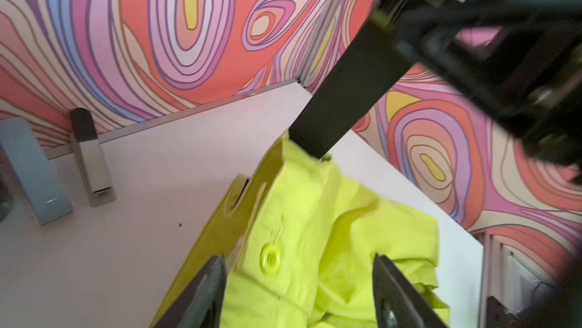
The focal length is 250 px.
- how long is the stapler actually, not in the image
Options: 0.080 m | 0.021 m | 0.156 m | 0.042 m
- 0.156 m
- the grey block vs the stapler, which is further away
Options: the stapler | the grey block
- the stapler
